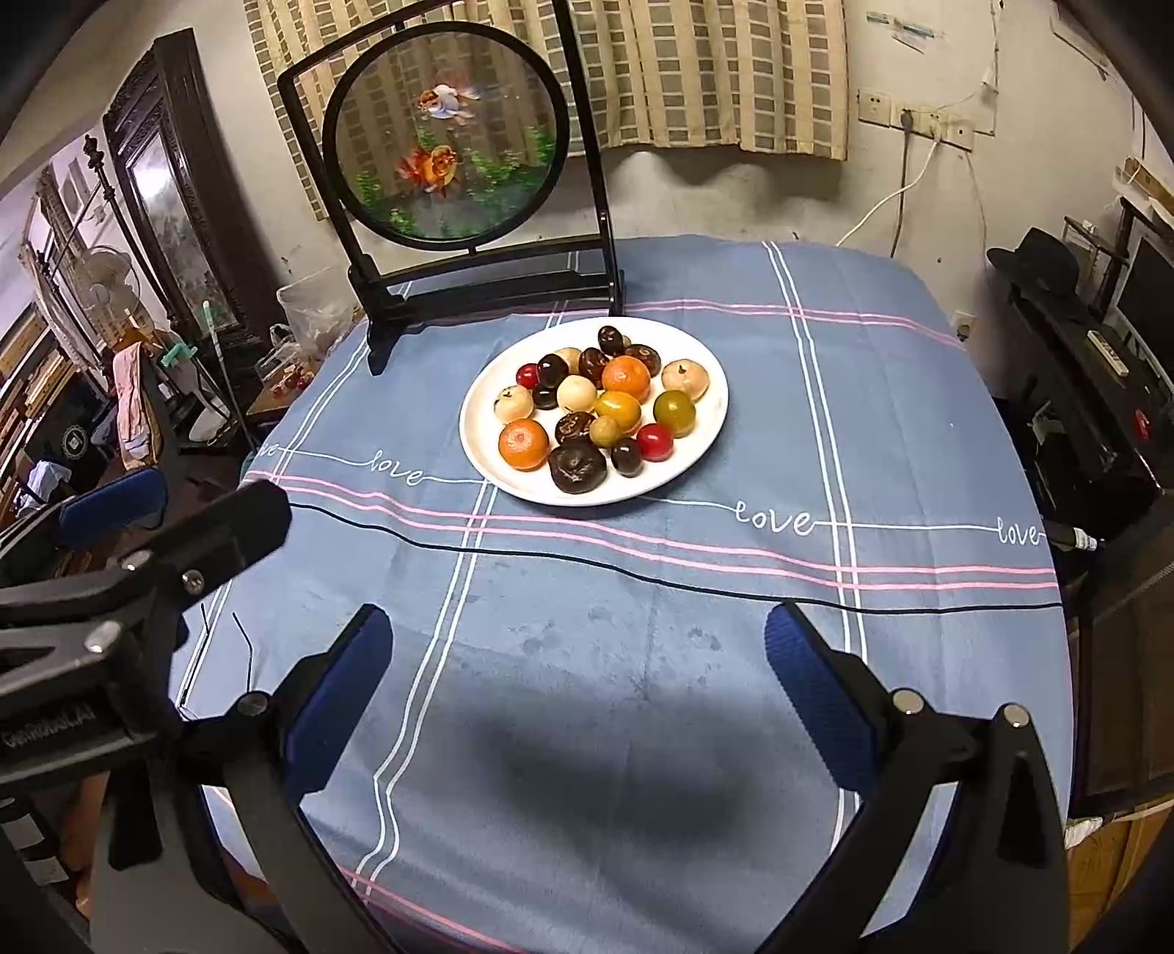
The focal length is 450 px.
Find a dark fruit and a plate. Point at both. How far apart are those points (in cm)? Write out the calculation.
Dark fruit: at (577, 465), depth ≈ 37.3 cm
Plate: at (478, 425), depth ≈ 43.7 cm
Difference in the image plane ≈ 10.7 cm
Depth difference = 43.7 - 37.3 = 6.4 cm
Total distance = √(difference in the image plane² + depth difference²) = √(10.7² + 6.4²) = 12.5 cm
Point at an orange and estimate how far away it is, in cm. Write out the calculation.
Location: (625, 372)
Opposite edges: (604, 368), (649, 383)
Apparent span = √((649 - 604)² + (383 - 368)²) = 47 px
Actual span ≈ 4.5 cm
Distance from the camera = focal length · actual span / apparent span = 450 · 4.5 / 47 = 43.1 cm
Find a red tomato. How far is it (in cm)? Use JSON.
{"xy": [654, 439], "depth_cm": 37.5}
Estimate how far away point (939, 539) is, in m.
0.281
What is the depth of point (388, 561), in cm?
37.6
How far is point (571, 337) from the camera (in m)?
0.496
